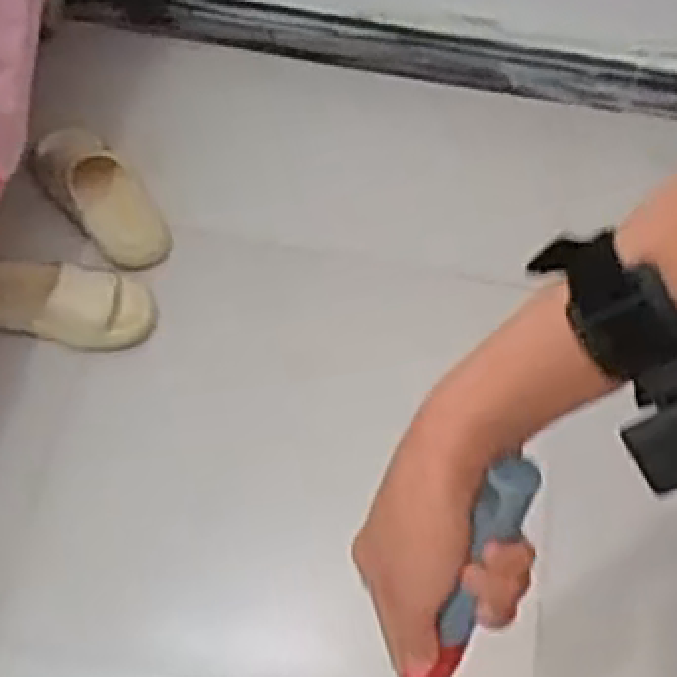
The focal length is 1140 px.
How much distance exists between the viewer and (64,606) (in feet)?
4.623

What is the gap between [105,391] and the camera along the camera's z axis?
1492 millimetres

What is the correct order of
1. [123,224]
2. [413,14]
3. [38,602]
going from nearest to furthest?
[38,602]
[123,224]
[413,14]

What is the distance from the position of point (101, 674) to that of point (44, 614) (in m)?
0.104

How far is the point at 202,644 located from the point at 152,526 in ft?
0.536

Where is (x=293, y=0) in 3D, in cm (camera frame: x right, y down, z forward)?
(-6.8, -50.4, 172.2)

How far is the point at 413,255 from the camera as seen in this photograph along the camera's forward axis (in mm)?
1596

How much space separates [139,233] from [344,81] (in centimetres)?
44.0

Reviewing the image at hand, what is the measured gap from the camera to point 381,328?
5.172 feet

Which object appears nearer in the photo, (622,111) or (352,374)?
(352,374)

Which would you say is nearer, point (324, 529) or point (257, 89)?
point (324, 529)

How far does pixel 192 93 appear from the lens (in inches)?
67.18

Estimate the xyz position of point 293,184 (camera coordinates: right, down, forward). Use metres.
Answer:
(-0.065, -0.219, 1.638)

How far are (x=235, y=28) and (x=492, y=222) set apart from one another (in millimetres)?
506

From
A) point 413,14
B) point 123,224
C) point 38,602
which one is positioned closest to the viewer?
point 38,602

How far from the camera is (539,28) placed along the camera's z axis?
166.9cm

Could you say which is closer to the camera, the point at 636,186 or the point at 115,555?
the point at 115,555

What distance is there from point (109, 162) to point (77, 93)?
0.438ft

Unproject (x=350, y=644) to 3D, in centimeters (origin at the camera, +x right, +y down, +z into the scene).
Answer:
(1.5, 39.6, 147.2)

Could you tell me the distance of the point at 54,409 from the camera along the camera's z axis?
1.469 metres

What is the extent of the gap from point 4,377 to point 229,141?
18.91 inches

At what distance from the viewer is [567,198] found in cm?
163.6

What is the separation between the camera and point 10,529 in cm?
141.4
